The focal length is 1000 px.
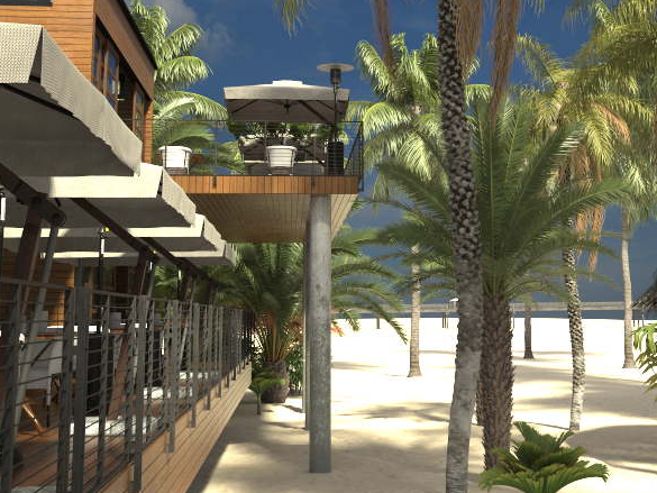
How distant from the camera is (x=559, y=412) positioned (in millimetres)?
28184

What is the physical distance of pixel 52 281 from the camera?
17.1 metres

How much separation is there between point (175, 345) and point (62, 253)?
20.0ft

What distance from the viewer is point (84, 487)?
493 cm

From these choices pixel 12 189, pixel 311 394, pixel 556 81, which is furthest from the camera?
pixel 556 81

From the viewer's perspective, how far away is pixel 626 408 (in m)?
28.9

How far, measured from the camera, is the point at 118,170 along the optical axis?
5.91 meters

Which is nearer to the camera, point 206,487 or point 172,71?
point 206,487

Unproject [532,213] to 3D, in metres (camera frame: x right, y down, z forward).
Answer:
(2.99, -0.47, 14.42)

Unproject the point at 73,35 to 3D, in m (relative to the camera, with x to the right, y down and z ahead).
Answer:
(-4.38, -3.65, 17.42)

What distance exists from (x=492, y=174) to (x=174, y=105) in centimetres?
2068

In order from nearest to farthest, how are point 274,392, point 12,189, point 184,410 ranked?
point 12,189 → point 184,410 → point 274,392

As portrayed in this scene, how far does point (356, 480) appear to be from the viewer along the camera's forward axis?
666 inches

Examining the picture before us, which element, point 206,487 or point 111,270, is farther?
point 111,270

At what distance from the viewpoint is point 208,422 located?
11.9 metres

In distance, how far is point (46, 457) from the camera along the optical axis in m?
6.57

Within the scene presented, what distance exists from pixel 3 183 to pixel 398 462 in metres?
15.3

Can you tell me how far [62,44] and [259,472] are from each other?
8066 mm

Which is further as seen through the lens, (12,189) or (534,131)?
(534,131)

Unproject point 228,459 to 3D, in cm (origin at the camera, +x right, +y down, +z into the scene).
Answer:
(-182, 392, 1914)

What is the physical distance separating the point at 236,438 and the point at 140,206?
539 inches

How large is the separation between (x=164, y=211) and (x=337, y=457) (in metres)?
10.9

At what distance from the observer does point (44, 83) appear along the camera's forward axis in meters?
3.60
